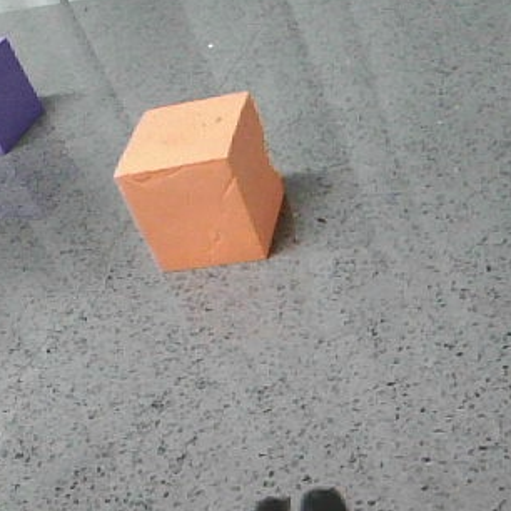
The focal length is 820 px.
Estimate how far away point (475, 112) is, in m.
0.46
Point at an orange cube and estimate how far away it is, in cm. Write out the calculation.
Location: (197, 181)
Edges: (184, 104), (214, 263)
Size in the image = sqrt((214 - 184)^2 + (263 - 104)^2) = 162 px
Actual size ≈ 8.3 cm
Depth = focal length * actual size / size in the image = 820 * 8.3 / 162 = 42.0 cm
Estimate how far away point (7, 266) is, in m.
0.48
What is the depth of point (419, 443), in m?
0.31
